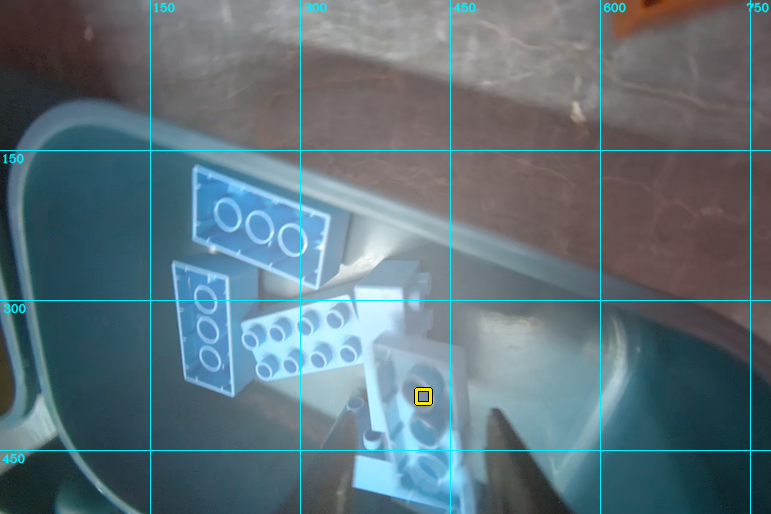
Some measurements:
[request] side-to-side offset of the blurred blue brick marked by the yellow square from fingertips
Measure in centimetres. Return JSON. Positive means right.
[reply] {"right_cm": 0.4}
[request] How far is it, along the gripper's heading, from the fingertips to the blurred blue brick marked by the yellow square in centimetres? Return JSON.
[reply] {"result_cm": 1.5}
